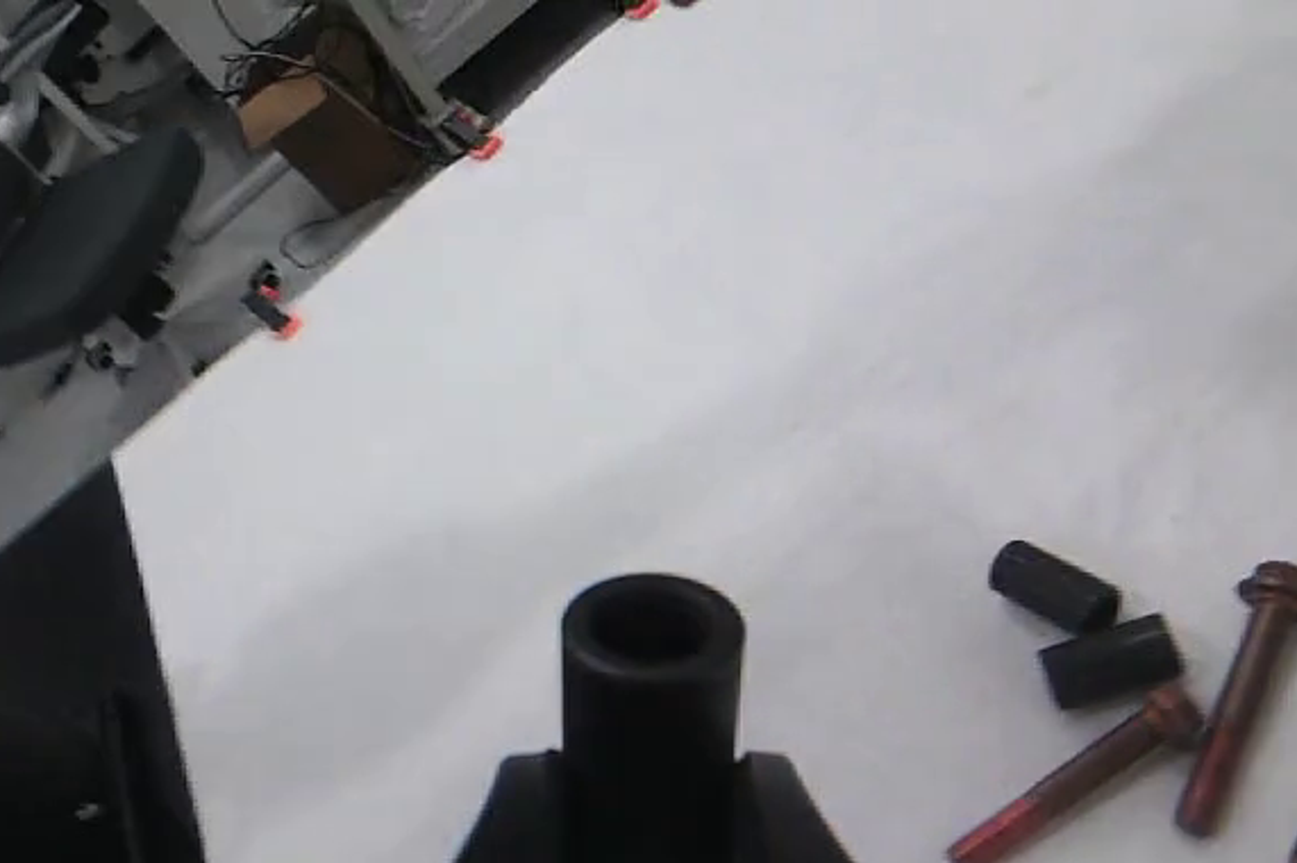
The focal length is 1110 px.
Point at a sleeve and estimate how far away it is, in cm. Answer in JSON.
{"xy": [653, 707], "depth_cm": 10.2}
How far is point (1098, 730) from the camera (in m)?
0.305
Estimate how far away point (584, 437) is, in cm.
47.9
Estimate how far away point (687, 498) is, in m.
0.428
